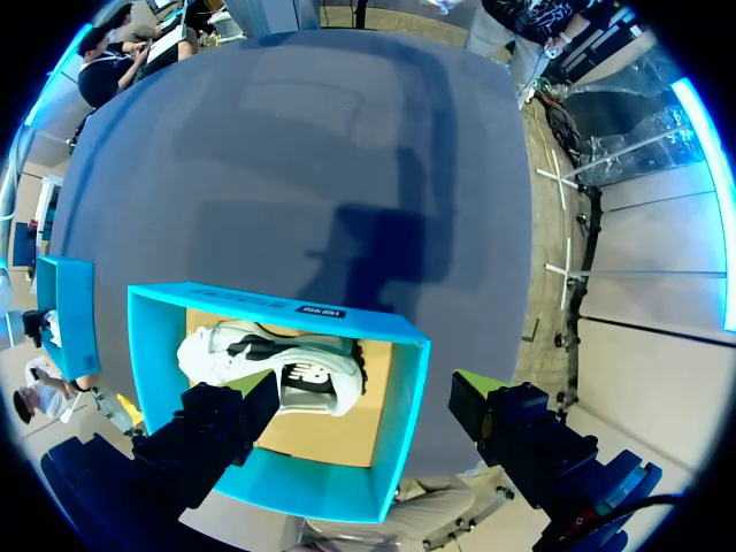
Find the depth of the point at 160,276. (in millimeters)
From the lens, the point at 160,276 is about 338mm away.

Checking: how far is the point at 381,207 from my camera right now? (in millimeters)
Judging by eye, the point at 381,207 is 355mm from the camera.

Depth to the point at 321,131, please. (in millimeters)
The point at 321,131 is at a depth of 349mm.

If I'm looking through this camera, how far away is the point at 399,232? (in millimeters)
The picture puts the point at 399,232 at a depth of 356mm.

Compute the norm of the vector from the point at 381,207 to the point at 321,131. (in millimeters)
The real-world distance between the point at 381,207 and the point at 321,131 is approximately 171mm.

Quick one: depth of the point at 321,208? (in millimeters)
The depth of the point at 321,208 is 350mm.

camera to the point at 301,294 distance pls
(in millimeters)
In camera coordinates, the point at 301,294 has a depth of 350mm.

